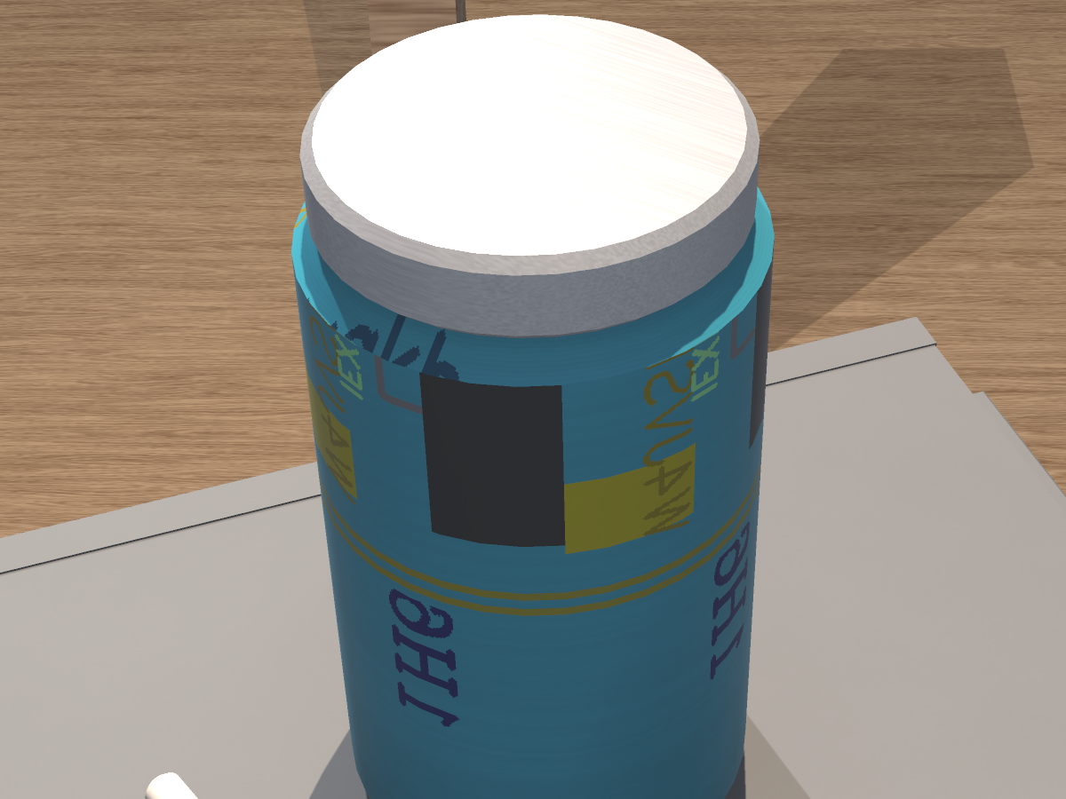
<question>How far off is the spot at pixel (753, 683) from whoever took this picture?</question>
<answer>~0.43 m.</answer>
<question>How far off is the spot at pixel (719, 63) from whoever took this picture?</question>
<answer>~3.09 m.</answer>
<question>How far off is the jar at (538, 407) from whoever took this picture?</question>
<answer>~0.32 m.</answer>
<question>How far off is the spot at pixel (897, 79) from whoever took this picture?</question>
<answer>~3.04 m.</answer>
